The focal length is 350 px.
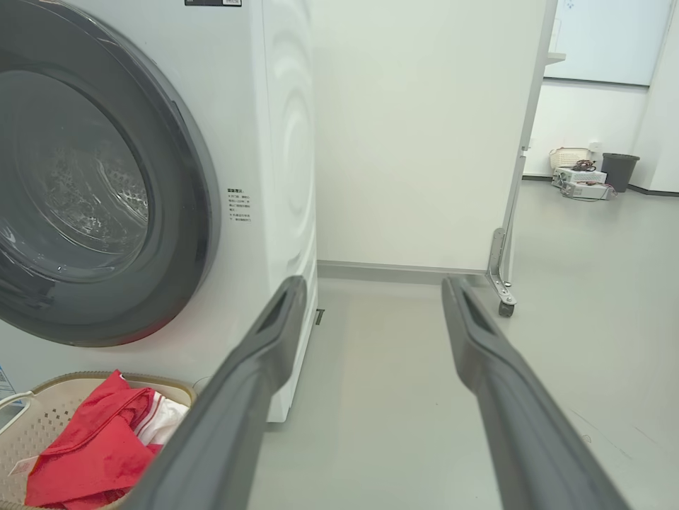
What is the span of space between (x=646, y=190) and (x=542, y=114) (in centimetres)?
117.7

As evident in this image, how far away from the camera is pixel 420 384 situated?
78.1 centimetres

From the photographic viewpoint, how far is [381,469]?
0.592m

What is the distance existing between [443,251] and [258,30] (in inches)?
36.58

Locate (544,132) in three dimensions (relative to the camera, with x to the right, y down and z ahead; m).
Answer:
(1.909, -1.147, 3.102)

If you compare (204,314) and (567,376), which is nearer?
(204,314)

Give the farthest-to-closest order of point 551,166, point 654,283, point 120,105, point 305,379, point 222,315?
point 551,166 → point 654,283 → point 305,379 → point 222,315 → point 120,105

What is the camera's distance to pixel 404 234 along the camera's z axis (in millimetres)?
1152

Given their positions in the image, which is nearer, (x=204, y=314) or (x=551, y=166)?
(x=204, y=314)

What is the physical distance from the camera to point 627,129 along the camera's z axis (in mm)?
3019

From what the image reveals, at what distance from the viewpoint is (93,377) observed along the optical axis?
606 millimetres

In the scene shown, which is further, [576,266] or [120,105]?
[576,266]

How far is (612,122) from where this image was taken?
9.874 ft

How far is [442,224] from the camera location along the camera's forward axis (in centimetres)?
112.5

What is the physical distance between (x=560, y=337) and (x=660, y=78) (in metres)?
3.350

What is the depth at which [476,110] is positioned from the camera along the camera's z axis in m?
0.968

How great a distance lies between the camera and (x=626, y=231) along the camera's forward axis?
6.056ft

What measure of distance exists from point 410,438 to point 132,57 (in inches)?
27.96

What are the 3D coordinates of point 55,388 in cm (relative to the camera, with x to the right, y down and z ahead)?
(-47.6, 22.4, 58.8)

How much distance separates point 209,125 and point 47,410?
21.52 inches

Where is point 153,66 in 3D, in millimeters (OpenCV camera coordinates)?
(-205, -207, 385)

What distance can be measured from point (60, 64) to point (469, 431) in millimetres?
825

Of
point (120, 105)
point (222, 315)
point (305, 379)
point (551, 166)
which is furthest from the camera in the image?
point (551, 166)
